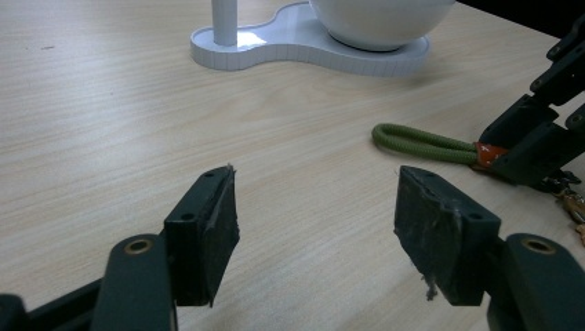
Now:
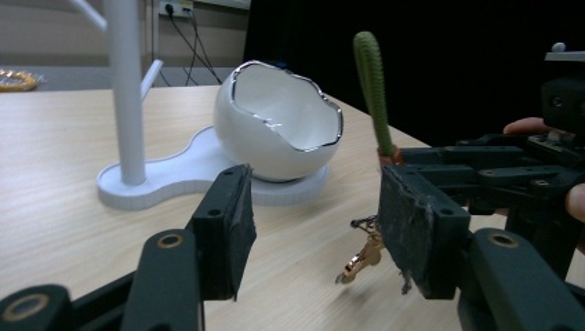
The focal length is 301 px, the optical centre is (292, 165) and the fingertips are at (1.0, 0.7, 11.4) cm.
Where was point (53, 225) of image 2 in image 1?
[156, 77]
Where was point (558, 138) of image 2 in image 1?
out of view
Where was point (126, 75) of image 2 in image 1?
out of view
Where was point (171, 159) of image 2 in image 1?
[259, 28]
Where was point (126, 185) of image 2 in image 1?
[220, 45]
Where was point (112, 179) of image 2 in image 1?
[206, 40]
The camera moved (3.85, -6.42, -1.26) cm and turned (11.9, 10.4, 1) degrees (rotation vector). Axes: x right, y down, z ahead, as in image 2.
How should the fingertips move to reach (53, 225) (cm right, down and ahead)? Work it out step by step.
In image 1: (156, 77)
Lens distortion: small
With the camera's turn undone = (156, 77) rotated by (-11.9, -10.4, -1) degrees = (90, 139)
Disparity in y = 139 - 225 = -86 px
Pixels from centre = 139 - 165 = -26 px
Depth = (focal length · move down - pixels from centre · move ahead) / disparity = (301 · (-6.42) - (-26) · (-1.26)) / (-86) = (-1932.42 - 32.76) / (-86) = -1965.18 / (-86) = 22.9 cm
Right of the camera ≈ -18.5 cm
Down from the camera ≈ 4.6 cm
From the fingertips = (right, down, depth) - fingertips = (-18.5, 4.6, 22.9) - (1.0, 0.7, 11.4) = (-19.5, 3.9, 11.5) cm
Would closing now pinch that exact spot? no
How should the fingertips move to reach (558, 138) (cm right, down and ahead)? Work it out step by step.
In image 1: out of view, so can't triangulate
Depth by eye ≈ 18.3 cm
Right of the camera ≈ 16.4 cm
Down from the camera ≈ -1.7 cm
From the fingertips = (right, down, depth) - fingertips = (16.4, -1.7, 18.3) - (1.0, 0.7, 11.4) = (15.4, -2.4, 6.9) cm
Would closing now pinch that exact spot? no
